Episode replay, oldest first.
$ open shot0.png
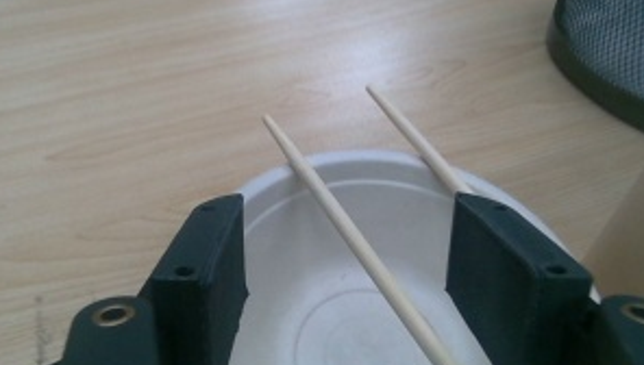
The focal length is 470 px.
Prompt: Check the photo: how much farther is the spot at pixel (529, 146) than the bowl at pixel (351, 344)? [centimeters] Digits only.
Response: 9.1

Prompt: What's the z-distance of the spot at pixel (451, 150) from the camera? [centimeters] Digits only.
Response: 26.6

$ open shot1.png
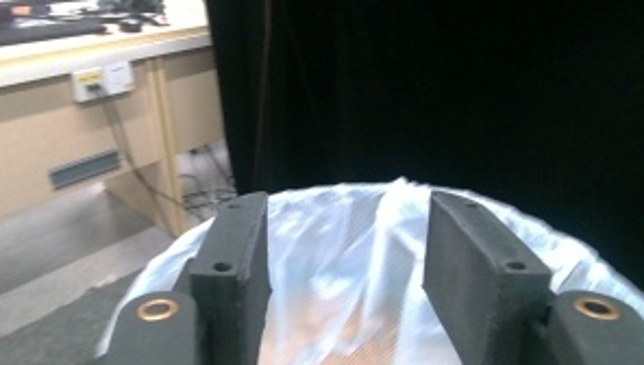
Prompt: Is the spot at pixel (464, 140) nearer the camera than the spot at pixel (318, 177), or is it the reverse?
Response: spot at pixel (464, 140)

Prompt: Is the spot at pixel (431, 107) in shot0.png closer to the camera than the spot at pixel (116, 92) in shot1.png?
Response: yep

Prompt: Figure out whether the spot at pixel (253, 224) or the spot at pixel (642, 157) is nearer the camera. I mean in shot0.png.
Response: spot at pixel (253, 224)

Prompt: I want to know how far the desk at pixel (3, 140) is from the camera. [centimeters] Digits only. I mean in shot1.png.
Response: 119.8

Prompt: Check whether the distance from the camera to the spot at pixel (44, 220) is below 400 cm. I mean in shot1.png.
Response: yep

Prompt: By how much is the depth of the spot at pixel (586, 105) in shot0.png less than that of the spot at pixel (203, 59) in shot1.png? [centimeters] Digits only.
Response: 126.2

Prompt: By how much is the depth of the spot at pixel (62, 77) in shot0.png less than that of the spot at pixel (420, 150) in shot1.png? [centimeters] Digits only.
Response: 98.7

